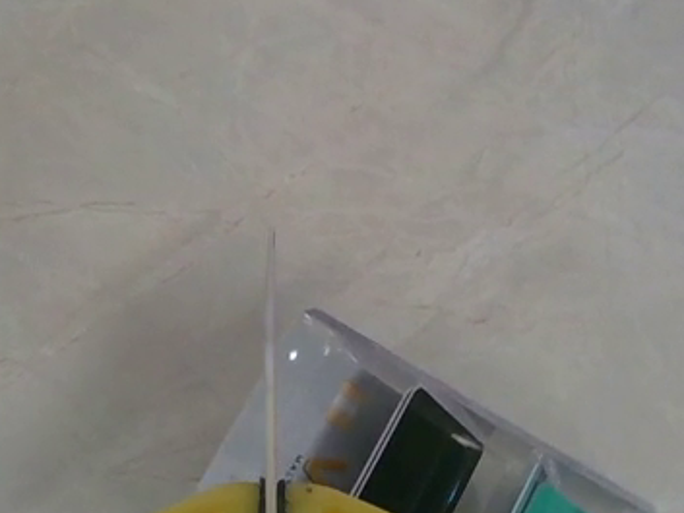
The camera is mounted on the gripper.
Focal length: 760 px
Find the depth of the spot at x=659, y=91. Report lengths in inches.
10.9 inches.
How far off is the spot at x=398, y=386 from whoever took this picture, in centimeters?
19.1 centimeters.
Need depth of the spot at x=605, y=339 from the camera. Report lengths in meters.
0.253 meters.
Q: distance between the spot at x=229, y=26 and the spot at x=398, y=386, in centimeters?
16.1 centimeters.
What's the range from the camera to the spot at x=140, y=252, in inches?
10.2 inches.
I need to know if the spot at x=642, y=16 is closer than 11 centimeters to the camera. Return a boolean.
False
